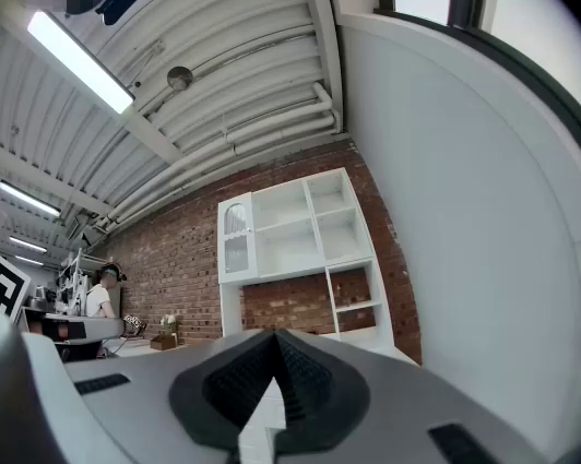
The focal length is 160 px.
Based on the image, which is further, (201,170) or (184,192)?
(184,192)

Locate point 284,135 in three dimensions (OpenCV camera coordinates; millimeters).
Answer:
(-43, -896, 1439)

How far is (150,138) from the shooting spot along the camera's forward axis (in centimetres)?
128.2

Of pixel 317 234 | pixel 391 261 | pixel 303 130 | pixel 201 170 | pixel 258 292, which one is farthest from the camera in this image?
pixel 201 170

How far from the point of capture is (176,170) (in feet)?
4.844

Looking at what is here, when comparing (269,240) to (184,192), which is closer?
(269,240)

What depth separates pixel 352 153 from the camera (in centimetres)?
153.9

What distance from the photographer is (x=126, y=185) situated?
180.5 cm

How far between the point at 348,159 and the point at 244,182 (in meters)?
1.084

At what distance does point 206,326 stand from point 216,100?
2171 millimetres

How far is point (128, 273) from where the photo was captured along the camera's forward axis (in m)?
1.723

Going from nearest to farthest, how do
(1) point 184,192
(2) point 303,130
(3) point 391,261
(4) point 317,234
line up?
(4) point 317,234
(3) point 391,261
(2) point 303,130
(1) point 184,192

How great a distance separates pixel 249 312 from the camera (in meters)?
1.187

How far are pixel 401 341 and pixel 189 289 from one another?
184.9 centimetres

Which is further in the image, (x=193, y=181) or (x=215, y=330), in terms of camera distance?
(x=193, y=181)

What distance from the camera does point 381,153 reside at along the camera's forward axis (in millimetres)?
1116

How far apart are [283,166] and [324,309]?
1387 millimetres

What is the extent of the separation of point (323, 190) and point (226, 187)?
1094 mm

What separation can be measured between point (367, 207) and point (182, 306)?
1.929m

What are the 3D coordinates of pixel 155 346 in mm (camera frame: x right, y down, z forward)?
(-1152, 975, 943)

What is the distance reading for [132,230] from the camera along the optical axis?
2031mm

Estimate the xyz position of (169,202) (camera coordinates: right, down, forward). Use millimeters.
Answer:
(-1673, -450, 1958)

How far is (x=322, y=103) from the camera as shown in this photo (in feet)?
4.026
